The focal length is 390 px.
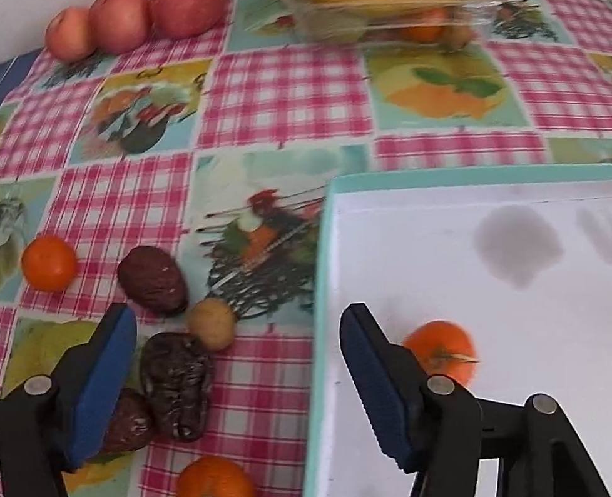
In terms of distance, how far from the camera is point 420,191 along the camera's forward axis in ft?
0.666

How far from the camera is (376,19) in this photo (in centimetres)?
24.3

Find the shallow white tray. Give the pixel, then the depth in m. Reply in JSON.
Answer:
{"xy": [517, 181], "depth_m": 0.195}

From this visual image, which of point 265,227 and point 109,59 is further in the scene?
point 109,59

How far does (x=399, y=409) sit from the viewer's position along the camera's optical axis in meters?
0.076

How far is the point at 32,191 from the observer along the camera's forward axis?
0.851ft

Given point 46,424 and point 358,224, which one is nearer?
point 46,424

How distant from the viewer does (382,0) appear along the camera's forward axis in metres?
0.224

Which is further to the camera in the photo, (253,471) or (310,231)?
(310,231)

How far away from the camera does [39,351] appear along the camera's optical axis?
197 millimetres

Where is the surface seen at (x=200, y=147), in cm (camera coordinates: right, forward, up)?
(-7.2, 25.2, 7.0)

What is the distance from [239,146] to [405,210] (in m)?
0.116

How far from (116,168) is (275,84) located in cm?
13.7

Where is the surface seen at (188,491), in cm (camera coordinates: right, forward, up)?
(-4.5, 13.6, -10.7)

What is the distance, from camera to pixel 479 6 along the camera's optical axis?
218 millimetres

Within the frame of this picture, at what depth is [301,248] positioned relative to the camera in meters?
0.215

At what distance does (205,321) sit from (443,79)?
9.21 inches

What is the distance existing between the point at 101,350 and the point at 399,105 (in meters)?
0.233
